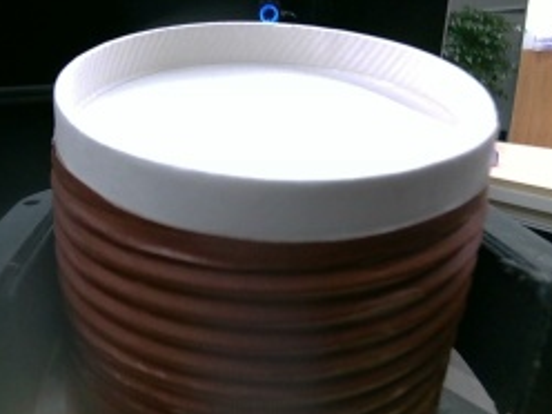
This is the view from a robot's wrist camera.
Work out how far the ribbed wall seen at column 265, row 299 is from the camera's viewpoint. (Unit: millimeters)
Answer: Roughly 59 mm.
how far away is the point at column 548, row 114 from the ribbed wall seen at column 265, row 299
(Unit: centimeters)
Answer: Roughly 427.5 cm.
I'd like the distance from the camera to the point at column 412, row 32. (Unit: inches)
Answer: Roughly 50.5 in.
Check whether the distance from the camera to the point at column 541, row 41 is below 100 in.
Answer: No.
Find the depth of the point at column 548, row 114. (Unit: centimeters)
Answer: Roughly 380.0 cm.
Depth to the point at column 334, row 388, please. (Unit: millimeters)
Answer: Roughly 66 mm.
